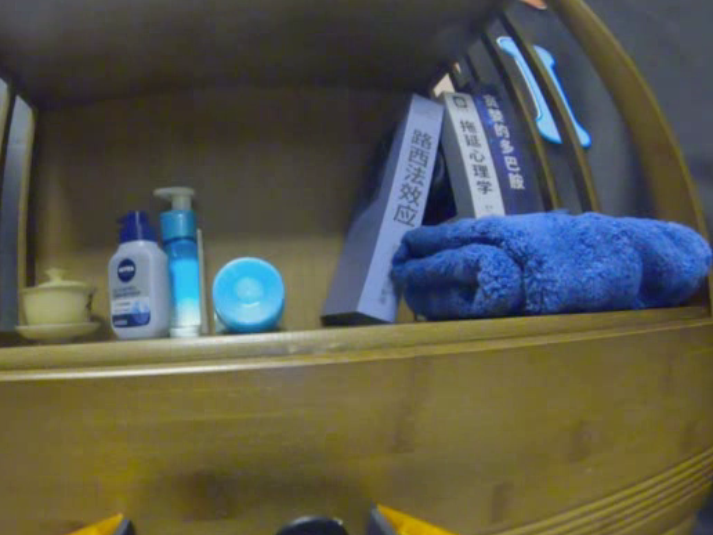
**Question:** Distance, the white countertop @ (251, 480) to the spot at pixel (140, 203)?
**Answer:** I can't answer that: there isn't a white countertop in the photo.

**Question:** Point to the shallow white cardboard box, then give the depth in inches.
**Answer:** This photo doesn't show any shallow white cardboard box.

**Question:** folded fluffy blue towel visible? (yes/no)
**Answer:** yes

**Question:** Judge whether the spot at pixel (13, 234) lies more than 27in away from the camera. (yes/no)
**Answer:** no

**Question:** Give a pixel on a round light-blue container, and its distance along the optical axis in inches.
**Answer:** (248, 295), 7.2in

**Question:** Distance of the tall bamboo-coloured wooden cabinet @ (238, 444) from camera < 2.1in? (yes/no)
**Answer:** no

